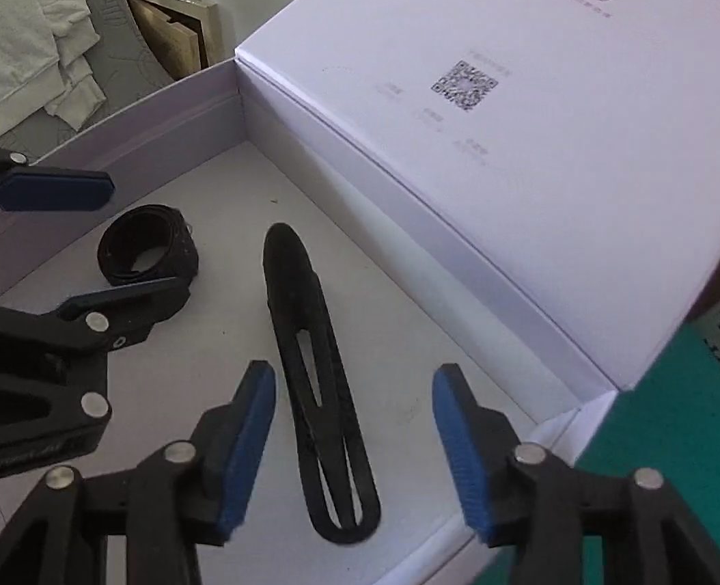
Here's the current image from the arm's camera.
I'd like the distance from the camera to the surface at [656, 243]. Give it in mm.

about 113 millimetres

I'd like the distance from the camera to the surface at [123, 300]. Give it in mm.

about 116 millimetres

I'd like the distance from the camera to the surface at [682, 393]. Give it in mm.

about 143 millimetres

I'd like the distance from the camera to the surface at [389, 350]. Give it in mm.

about 175 millimetres

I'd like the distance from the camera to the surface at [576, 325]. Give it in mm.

about 118 millimetres

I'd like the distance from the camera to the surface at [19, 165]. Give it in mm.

about 116 millimetres

